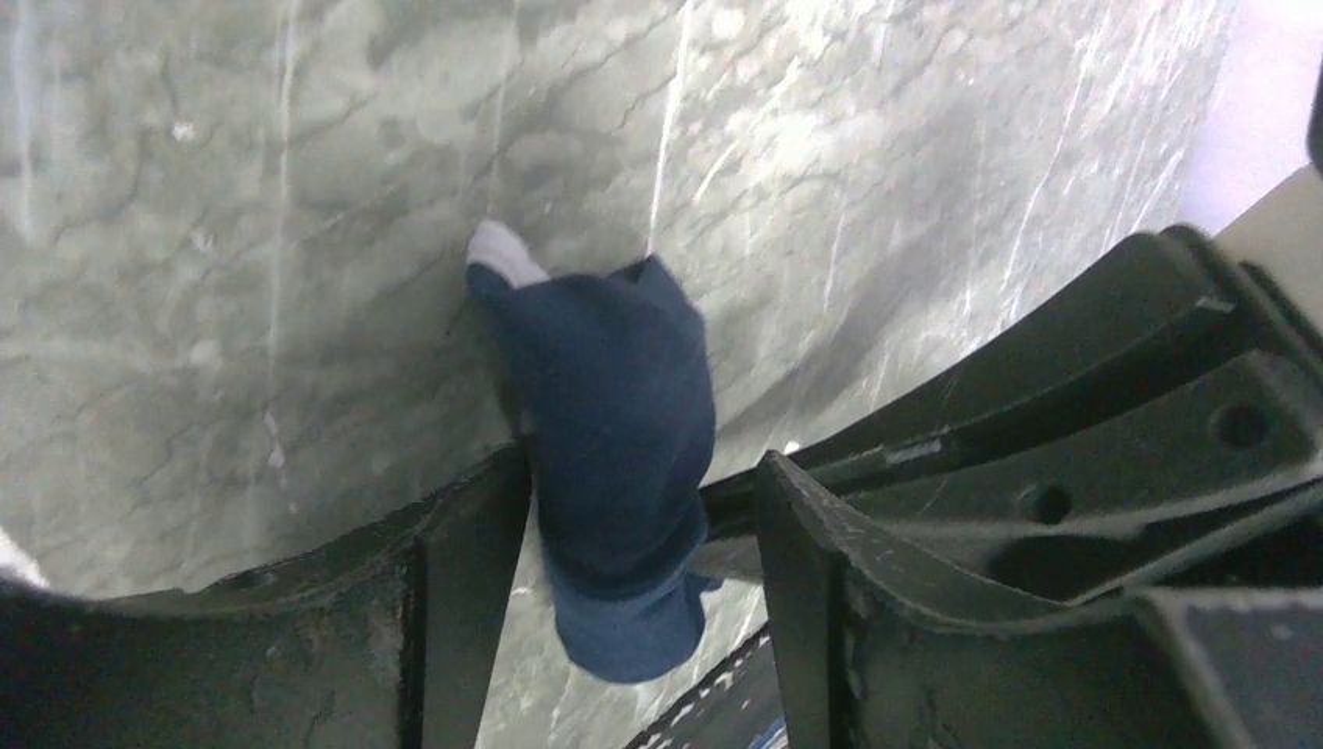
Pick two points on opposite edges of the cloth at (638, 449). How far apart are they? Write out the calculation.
Actual size ≈ 3.9 cm
Edges: (537, 476), (713, 431)
Apparent size = √((713 − 537)² + (476 − 431)²) = 182 px
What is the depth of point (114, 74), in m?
0.087
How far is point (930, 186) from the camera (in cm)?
23.2
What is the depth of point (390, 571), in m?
0.082
